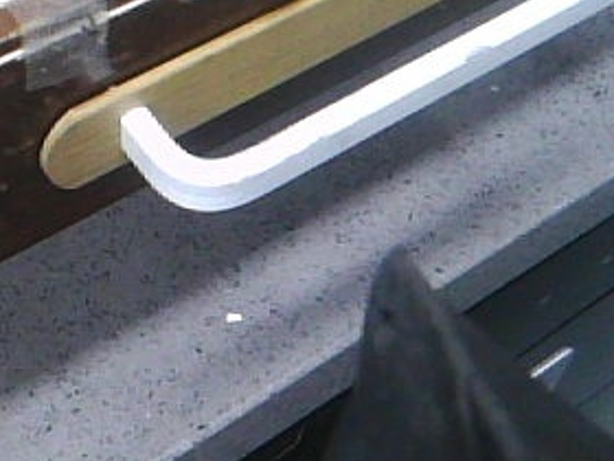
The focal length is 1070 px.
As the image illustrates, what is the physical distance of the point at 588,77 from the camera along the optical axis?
0.47 m

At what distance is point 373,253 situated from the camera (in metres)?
0.41

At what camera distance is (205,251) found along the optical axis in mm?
409

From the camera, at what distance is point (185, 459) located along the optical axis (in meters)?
0.37

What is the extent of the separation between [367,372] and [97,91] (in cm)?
14.0

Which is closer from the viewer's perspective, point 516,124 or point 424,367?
point 424,367

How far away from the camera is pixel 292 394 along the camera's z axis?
0.39m

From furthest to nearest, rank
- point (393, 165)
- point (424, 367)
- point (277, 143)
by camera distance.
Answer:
point (393, 165) → point (277, 143) → point (424, 367)

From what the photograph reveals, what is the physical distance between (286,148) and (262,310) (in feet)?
0.50

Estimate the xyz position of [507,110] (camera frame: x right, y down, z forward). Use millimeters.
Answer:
(82, -50, 456)

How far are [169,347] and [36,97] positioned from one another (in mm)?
171

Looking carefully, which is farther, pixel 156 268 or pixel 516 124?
pixel 516 124

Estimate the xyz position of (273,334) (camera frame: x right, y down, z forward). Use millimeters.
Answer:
(-12, 37, 393)

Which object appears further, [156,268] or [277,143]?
[156,268]

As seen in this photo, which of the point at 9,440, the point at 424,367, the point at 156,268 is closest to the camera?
the point at 424,367

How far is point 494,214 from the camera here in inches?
16.83

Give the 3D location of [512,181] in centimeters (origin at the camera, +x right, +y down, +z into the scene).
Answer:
(8.0, -2.0, 43.6)

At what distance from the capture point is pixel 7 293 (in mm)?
391

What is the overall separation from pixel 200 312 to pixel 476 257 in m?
0.11

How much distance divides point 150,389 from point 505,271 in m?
0.15

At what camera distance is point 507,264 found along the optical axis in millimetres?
438

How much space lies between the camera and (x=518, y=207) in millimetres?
429

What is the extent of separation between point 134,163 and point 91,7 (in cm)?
5.6
